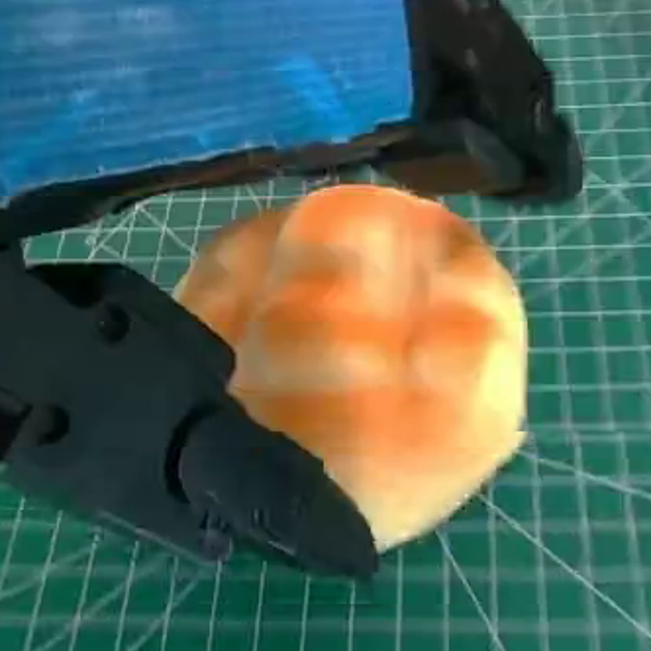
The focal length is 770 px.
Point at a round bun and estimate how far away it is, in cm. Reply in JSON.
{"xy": [361, 355], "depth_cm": 13.4}
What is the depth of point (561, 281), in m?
0.191
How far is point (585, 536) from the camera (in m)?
0.160
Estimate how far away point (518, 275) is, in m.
0.193
